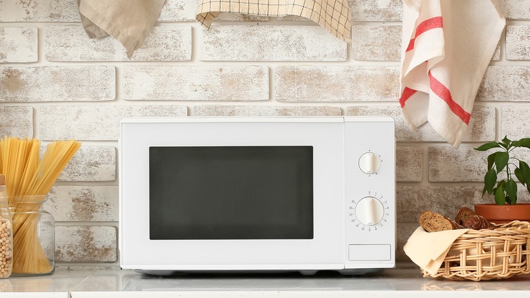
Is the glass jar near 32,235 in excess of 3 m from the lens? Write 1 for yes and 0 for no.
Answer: 0
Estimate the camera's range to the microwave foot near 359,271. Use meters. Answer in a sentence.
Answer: Measured from the camera, the microwave foot near 359,271 is 1.44 m away.
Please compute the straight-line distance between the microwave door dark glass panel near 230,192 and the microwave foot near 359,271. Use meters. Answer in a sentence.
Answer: The microwave door dark glass panel near 230,192 and the microwave foot near 359,271 sit about 0.24 m from each other.
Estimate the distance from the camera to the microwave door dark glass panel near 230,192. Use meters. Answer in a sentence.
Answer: The range from the camera to the microwave door dark glass panel near 230,192 is 1.43 m.
